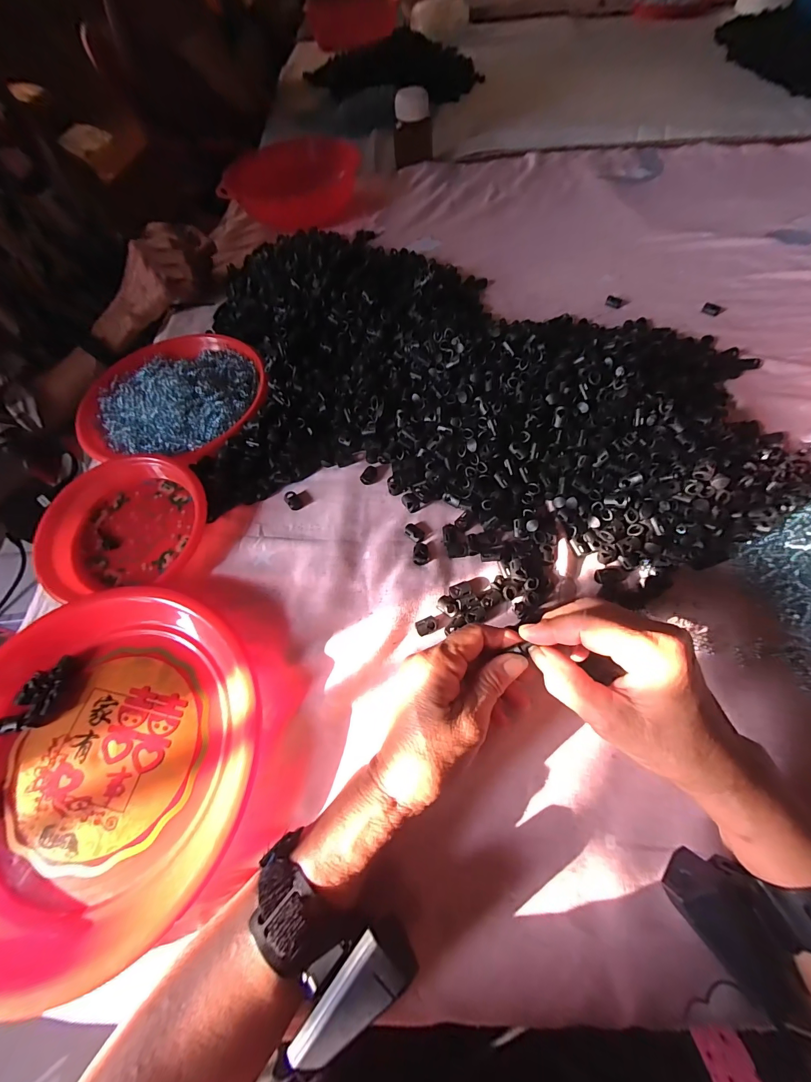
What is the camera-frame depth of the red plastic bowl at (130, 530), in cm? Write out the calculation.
Edge pixels: (36, 530), (204, 530)
Actual size across the line of sight ≈ 17.1 cm
Size in the image = 204 - 36 = 168 px
Focal length ≈ 370 px
Depth = focal length · actual size / size in the image = 370 · 17.1 / 168 = 37.7 cm
